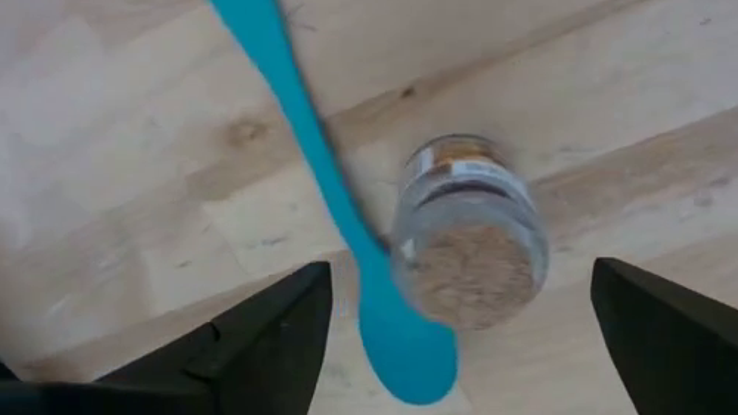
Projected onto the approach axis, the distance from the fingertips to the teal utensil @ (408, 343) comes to 5.6 centimeters.
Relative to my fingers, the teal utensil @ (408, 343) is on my left.
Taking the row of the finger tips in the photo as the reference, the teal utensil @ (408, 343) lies below it.
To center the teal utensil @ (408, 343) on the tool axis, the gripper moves 1.3 centimeters to the left and 6.2 centimeters down.
